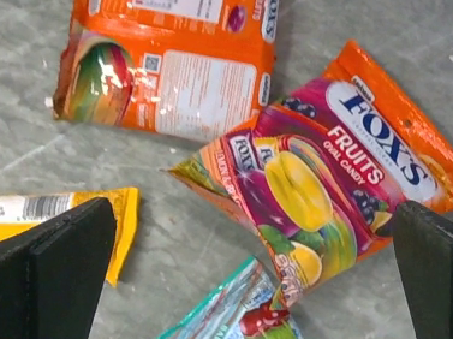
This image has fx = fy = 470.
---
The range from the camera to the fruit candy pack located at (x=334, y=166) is 29.0 cm.
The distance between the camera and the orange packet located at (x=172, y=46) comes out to 31.7 cm.
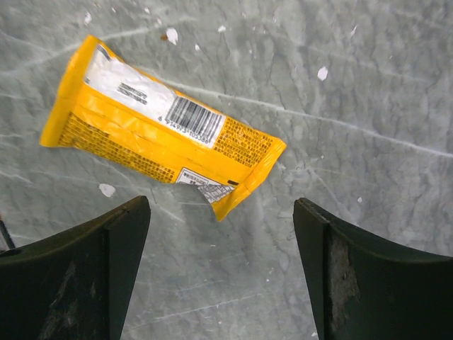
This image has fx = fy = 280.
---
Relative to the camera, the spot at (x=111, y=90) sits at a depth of 14.8 cm.
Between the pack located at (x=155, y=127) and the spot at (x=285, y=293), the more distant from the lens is the spot at (x=285, y=293).
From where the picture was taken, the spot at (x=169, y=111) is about 15.4 cm away.
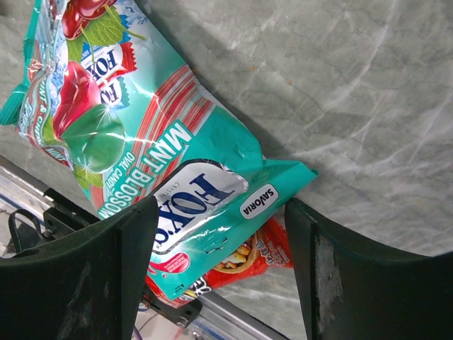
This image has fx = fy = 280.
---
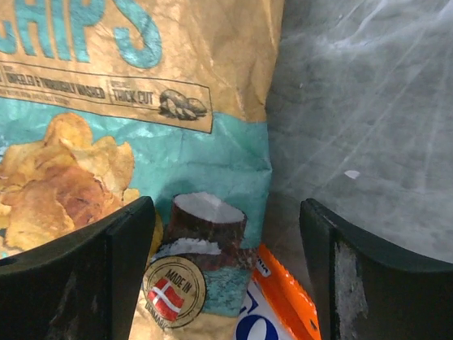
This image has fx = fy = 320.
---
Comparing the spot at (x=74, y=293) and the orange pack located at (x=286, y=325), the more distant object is the orange pack located at (x=286, y=325).
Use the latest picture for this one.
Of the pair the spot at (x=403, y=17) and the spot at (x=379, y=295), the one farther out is the spot at (x=403, y=17).
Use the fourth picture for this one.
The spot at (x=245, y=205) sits 13.4 cm from the camera.
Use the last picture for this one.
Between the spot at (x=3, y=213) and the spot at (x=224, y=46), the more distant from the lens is the spot at (x=3, y=213).
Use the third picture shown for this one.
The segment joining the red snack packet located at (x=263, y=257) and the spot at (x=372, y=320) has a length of 10.0 cm.
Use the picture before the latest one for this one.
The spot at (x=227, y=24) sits 12.7 cm from the camera.
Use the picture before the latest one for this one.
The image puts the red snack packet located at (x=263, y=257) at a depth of 16.4 cm.
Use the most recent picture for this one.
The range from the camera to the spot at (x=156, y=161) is 14.7 cm.
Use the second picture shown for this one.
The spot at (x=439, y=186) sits 21.2 cm from the camera.
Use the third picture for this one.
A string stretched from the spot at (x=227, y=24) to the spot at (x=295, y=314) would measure 23.4 cm.
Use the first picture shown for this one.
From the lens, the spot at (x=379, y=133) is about 30.5 cm away.
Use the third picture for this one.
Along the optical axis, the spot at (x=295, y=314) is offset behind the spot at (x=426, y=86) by 13.2 cm.
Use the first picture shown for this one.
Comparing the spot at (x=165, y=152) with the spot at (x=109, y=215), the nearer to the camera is the spot at (x=109, y=215).
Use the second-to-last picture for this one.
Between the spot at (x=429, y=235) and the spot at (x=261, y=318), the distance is 18.1 cm.
